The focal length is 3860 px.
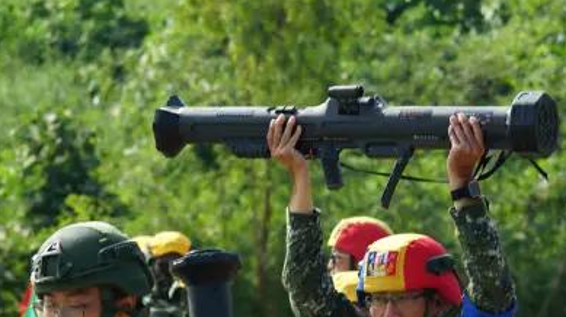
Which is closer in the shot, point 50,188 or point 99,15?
point 50,188

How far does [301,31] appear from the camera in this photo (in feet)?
144

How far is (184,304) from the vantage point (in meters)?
21.7

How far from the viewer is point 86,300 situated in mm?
10239

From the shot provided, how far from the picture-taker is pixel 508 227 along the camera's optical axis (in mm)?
47530

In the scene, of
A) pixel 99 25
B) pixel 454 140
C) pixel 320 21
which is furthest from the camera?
pixel 99 25

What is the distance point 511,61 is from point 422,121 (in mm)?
39134

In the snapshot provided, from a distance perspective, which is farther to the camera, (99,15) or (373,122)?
(99,15)

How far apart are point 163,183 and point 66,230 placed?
113 feet

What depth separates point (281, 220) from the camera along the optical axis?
4430 cm

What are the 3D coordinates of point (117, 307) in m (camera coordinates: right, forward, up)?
(-0.44, 10.31, -0.40)

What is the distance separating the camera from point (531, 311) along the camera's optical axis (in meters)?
46.7

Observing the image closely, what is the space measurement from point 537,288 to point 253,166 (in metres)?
4.64

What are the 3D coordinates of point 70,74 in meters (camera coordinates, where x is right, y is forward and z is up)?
(-3.29, 59.87, 1.29)

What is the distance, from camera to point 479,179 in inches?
492

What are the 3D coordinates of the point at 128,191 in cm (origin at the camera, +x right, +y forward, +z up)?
(-179, 4489, -38)

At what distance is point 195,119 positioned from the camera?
514 inches

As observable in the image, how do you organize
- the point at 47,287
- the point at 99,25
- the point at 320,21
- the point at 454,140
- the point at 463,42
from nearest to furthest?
the point at 47,287
the point at 454,140
the point at 320,21
the point at 463,42
the point at 99,25

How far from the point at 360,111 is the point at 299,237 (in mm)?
724

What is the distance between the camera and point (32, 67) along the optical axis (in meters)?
61.9

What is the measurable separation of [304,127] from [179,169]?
3174 cm

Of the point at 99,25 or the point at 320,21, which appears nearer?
the point at 320,21

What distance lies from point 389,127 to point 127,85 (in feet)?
115
